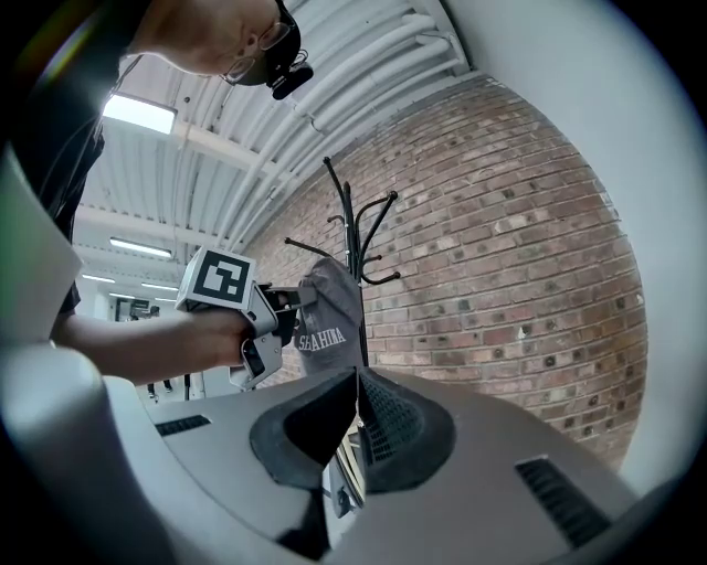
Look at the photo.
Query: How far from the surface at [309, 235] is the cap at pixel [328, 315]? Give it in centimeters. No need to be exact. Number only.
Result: 99
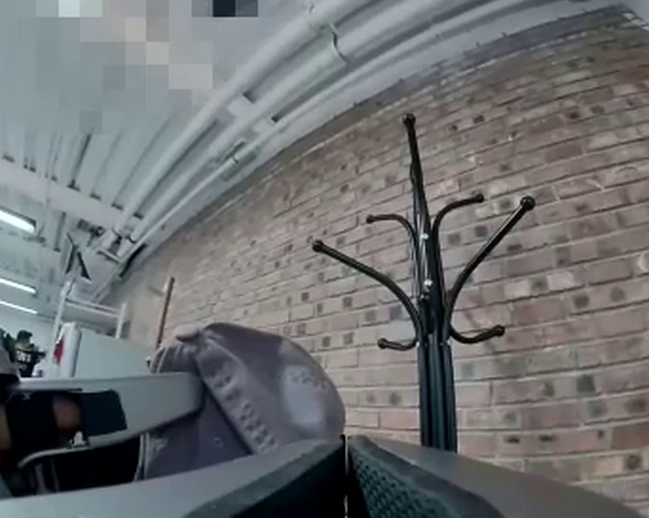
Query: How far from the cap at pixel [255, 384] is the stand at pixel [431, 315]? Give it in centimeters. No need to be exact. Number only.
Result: 35
